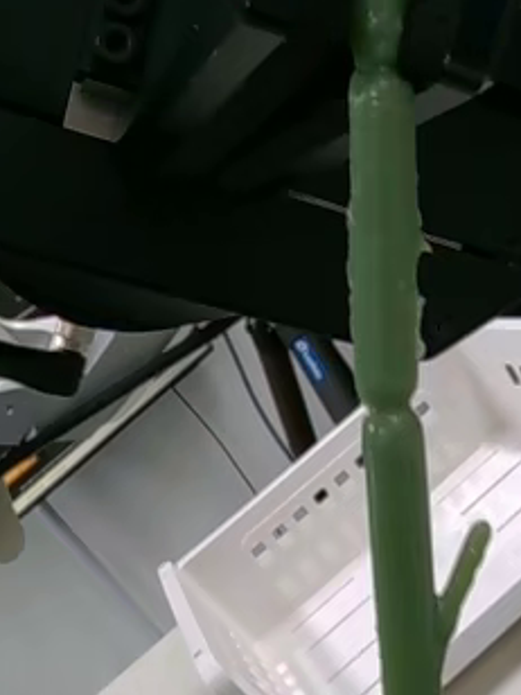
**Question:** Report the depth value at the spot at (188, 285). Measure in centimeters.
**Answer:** 13

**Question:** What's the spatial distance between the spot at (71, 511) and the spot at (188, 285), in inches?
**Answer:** 84

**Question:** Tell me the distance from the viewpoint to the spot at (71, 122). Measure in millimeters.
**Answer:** 125

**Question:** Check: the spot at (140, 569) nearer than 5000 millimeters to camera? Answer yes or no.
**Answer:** Yes

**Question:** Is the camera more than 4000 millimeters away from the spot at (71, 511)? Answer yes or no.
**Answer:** No

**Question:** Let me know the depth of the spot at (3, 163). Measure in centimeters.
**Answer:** 12

